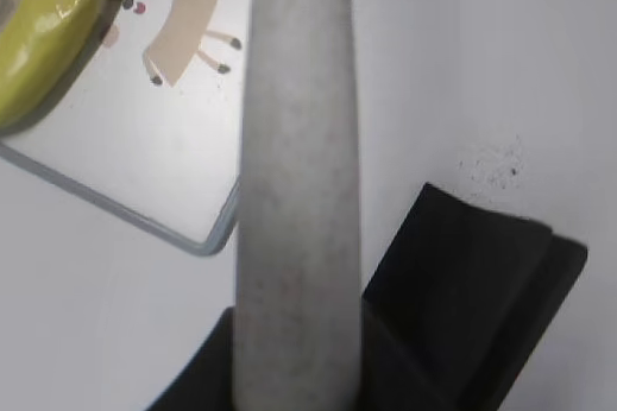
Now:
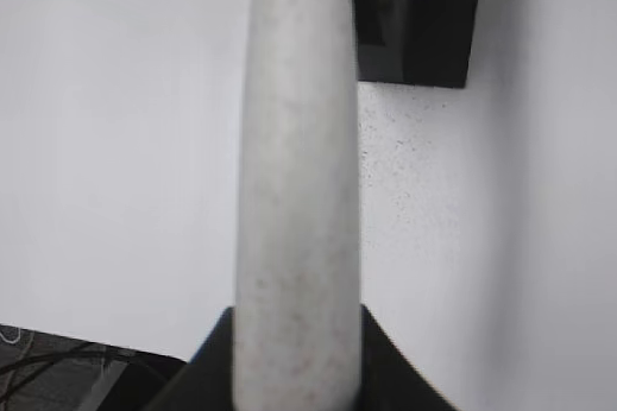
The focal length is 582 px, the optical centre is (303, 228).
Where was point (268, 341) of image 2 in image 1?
moved
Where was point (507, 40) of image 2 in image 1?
out of view
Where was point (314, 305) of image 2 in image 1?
moved
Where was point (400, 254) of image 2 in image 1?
out of view
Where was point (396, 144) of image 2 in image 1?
out of view
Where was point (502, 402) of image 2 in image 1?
out of view
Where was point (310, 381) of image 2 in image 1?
moved
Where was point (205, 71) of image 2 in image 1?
hidden
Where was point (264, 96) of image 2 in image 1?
moved
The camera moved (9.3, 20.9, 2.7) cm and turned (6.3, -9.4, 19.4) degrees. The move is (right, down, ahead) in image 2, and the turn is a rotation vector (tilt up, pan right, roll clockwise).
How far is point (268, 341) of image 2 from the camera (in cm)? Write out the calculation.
Same point in image 1: it moved, so can't triangulate
Depth by eye ≈ 8.5 cm
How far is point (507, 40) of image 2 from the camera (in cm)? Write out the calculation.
Same point in image 1: out of view, so can't triangulate
Depth by eye ≈ 28.2 cm
